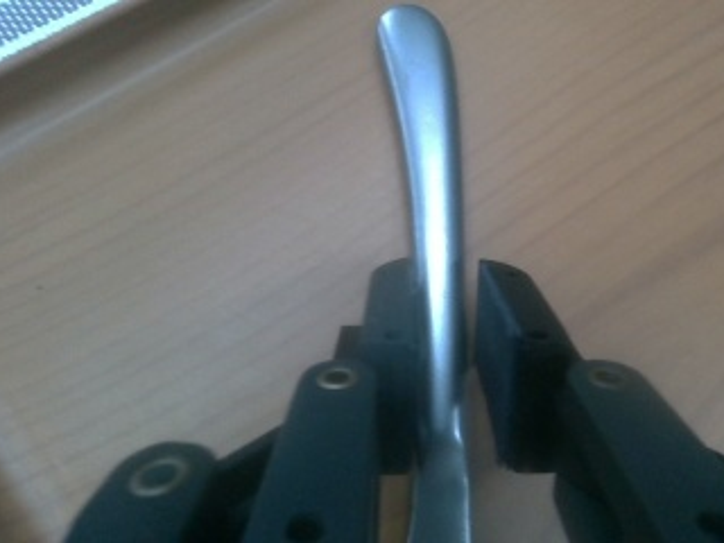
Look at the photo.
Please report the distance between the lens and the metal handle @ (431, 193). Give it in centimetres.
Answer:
10.3
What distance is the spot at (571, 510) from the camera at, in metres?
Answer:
0.067
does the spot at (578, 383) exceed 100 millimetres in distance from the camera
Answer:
no
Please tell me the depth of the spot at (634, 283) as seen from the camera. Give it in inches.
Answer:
4.6
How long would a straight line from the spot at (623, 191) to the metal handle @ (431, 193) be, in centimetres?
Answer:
5.6
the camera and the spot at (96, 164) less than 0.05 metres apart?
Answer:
no
